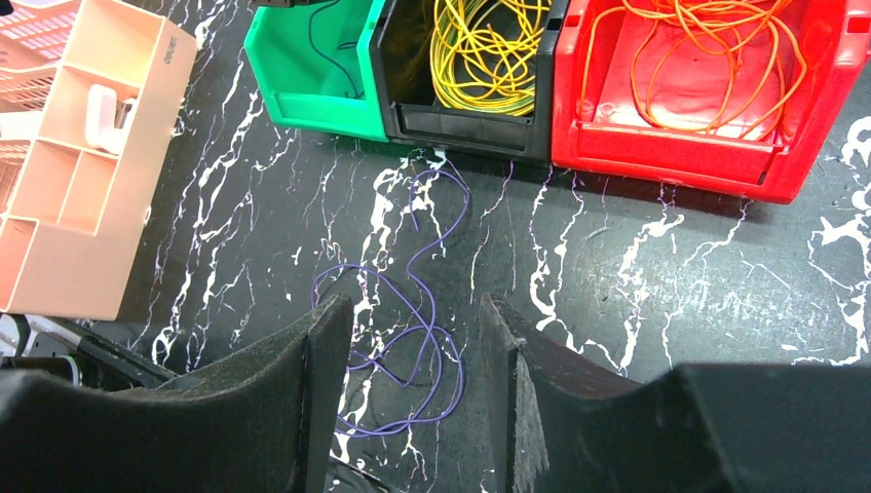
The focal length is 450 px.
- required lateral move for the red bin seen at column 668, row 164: right
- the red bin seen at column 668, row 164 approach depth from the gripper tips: 98 mm
